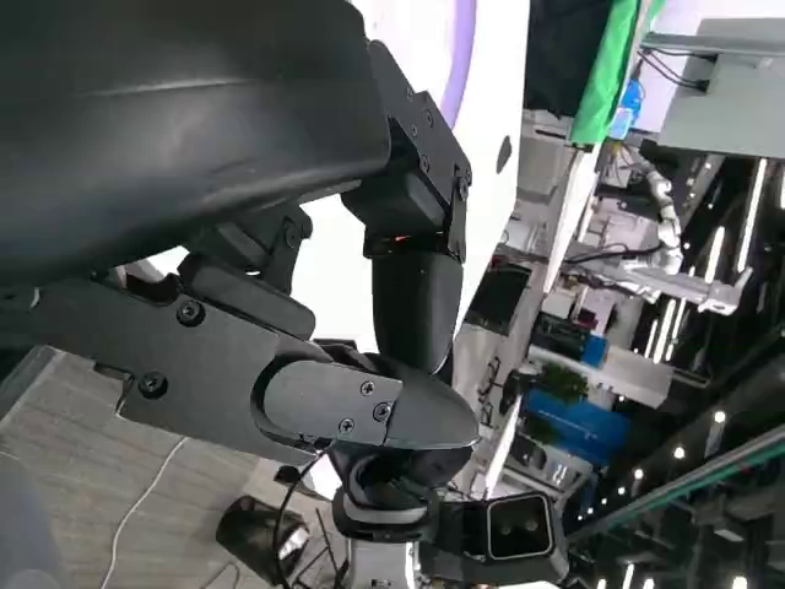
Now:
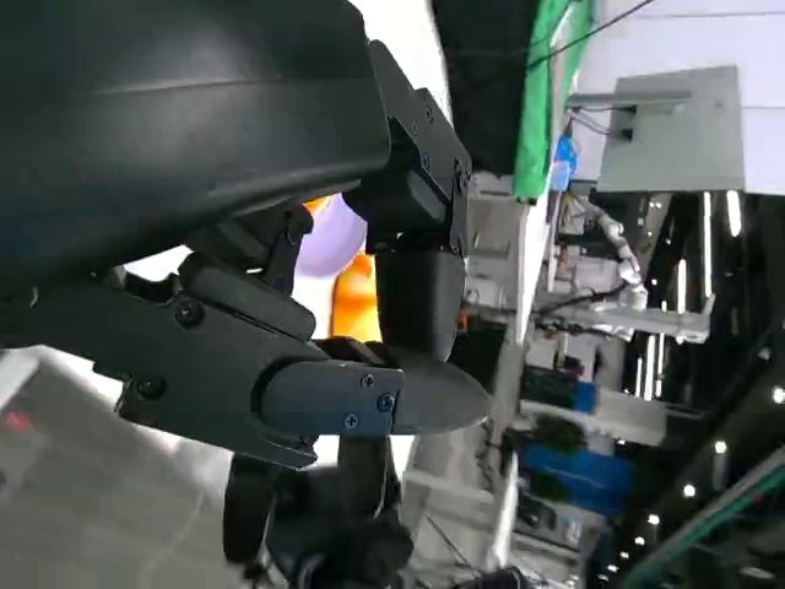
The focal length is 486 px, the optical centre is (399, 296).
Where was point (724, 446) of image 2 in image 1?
[723, 416]
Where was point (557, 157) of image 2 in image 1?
[622, 103]
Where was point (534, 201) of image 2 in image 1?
[589, 149]
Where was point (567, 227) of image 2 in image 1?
[610, 178]
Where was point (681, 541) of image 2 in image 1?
[661, 497]
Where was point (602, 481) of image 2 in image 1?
[595, 432]
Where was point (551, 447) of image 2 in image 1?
[552, 393]
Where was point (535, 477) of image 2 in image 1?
[531, 419]
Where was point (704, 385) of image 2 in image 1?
[715, 356]
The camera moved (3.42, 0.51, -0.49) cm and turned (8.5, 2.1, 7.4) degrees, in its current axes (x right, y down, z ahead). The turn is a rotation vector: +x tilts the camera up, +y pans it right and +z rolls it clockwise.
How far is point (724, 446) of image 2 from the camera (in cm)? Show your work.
In image 1: (723, 416)
Lens distortion: small
Without the rotation = (723, 416) rotated by (-8.5, -2.1, -7.4) degrees = (728, 448)
Disparity in x = 728 − 724 = 4 px, too small to triangulate
Estimated depth ≈ 368.8 cm
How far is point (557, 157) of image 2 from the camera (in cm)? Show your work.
In image 1: (622, 103)
Lens distortion: small
Without the rotation = (622, 103) rotated by (-8.5, -2.1, -7.4) degrees = (570, 161)
Disparity in x = 570 − 557 = 13 px
Pixels from centre = 570 − 399 = 171 px
Depth = (focal length × move right − pixels from centre × move ahead) ÷ disparity = (486 × 3.42 − 171 × (-0.49)) ÷ 13 = (1662.12 − (-83.79)) ÷ 13 = 1745.91 ÷ 13 = 134.3 cm
